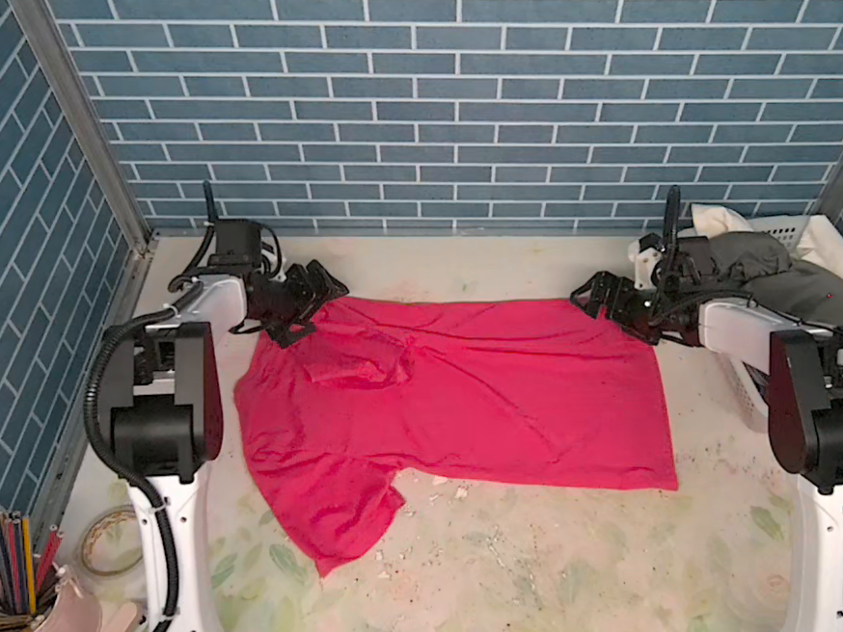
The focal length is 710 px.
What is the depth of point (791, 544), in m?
0.673
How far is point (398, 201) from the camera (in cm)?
121.9
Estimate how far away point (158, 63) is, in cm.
101.9
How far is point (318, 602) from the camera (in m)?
0.849
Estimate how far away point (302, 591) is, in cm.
85.4
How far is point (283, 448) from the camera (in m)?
0.964
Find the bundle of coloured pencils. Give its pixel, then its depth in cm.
(23, 582), 76.1 cm
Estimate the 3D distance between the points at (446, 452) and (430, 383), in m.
0.119
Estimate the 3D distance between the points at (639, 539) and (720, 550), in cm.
10.0
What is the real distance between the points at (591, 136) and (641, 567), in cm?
63.3
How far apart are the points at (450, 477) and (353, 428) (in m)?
0.152
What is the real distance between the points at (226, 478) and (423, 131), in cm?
58.5
